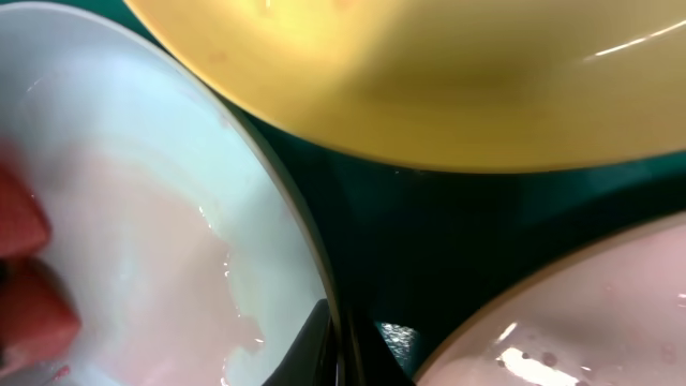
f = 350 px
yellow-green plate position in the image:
(429, 75)
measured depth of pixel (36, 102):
0.13 m
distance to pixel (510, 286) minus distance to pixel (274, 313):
-0.02 m
